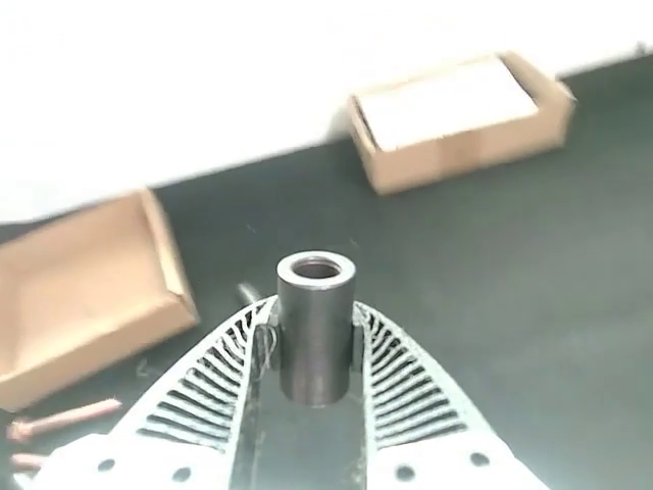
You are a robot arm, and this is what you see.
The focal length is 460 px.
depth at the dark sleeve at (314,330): 116 mm
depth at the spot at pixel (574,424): 279 mm
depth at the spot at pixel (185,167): 525 mm
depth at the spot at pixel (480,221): 402 mm
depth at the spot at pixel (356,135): 473 mm
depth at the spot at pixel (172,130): 491 mm
